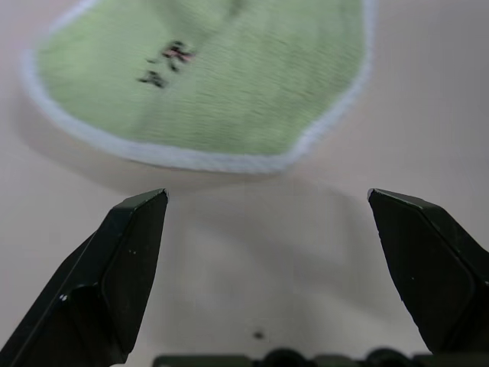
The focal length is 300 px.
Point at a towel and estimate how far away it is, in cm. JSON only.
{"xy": [222, 85], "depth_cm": 15.5}
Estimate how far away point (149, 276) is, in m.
0.085
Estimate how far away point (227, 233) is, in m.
0.129
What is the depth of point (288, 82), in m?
0.150
